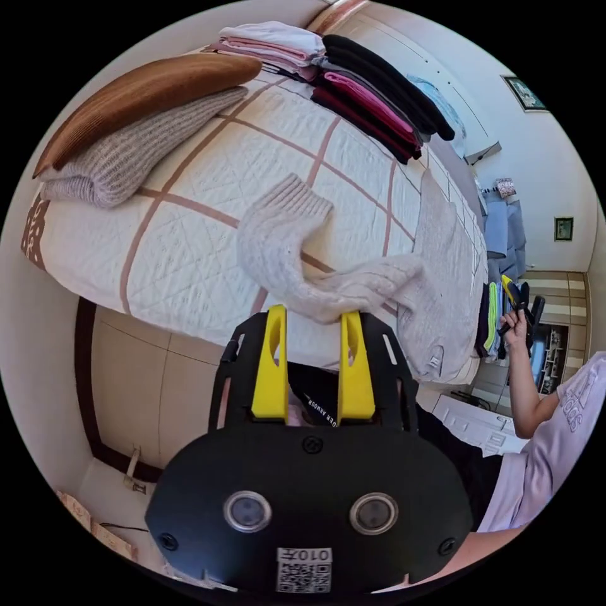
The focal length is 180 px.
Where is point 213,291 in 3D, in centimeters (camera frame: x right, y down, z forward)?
(-11.7, -2.2, 20.7)

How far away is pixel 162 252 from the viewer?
172mm

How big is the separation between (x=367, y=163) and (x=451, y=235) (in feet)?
1.416

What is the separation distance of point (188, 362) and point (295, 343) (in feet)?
2.336

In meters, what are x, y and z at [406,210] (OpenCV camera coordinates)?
(0.255, -0.248, 0.361)

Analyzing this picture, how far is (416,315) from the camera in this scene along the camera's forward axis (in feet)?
1.235

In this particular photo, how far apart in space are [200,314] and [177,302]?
3.4 cm

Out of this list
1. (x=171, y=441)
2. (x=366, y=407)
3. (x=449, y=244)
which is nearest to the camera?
(x=366, y=407)

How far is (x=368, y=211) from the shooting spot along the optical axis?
0.304 m

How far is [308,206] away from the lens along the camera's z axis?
246mm

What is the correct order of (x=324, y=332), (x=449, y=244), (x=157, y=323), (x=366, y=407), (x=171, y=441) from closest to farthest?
1. (x=366, y=407)
2. (x=157, y=323)
3. (x=324, y=332)
4. (x=449, y=244)
5. (x=171, y=441)

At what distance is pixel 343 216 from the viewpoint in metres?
0.278

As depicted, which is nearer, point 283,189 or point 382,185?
point 283,189

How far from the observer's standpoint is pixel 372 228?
1.004ft

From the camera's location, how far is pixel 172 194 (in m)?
0.164

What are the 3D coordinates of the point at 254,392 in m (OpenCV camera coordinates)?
(-0.021, 0.035, 0.068)

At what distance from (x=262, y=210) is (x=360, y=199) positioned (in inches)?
8.07

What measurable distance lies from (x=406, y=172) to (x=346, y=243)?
0.374 m

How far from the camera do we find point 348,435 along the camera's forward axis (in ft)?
0.159

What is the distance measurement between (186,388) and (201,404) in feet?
0.369

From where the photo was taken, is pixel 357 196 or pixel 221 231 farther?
pixel 357 196

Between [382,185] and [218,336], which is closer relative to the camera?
[218,336]

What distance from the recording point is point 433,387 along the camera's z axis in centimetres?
179.3
